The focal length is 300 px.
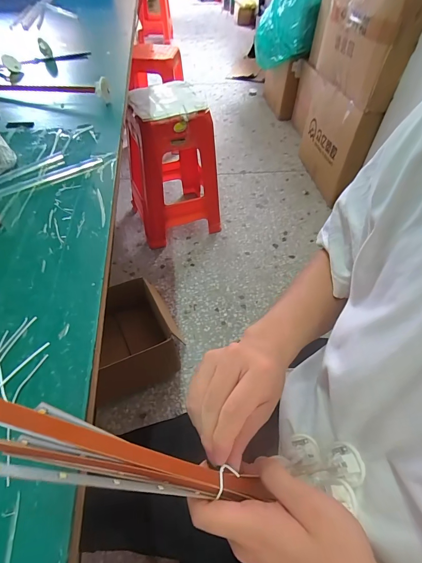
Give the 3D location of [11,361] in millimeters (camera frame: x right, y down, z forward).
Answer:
(-166, 68, 240)

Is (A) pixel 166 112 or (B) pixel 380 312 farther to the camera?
(A) pixel 166 112

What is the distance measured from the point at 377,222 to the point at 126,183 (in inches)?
69.84

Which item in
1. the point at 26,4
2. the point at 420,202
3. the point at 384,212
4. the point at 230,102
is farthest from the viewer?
the point at 230,102

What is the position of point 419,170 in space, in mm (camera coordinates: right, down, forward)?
(141, -73, 220)

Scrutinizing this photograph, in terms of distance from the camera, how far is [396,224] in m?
0.23

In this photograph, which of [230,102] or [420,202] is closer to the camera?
[420,202]

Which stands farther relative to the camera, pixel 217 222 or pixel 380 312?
pixel 217 222

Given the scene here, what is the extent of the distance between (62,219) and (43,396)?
0.736ft

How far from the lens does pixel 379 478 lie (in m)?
0.25

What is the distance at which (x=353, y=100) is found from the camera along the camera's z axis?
1.41 m

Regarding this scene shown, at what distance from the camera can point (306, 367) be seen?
0.41 meters

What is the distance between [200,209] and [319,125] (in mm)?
856

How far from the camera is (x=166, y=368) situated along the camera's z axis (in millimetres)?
987

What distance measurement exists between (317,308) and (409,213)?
16.3cm

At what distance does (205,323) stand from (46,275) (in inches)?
35.25

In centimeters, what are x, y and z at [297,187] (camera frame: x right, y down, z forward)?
(48.2, -51.5, 179.9)

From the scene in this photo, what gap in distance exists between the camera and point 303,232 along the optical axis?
5.085 ft

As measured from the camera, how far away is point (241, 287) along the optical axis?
1.29 metres

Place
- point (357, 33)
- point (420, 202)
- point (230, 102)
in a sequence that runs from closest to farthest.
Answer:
point (420, 202) → point (357, 33) → point (230, 102)

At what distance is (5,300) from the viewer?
0.28 metres

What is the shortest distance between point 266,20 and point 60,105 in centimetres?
214.5

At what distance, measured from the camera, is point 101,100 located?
578mm
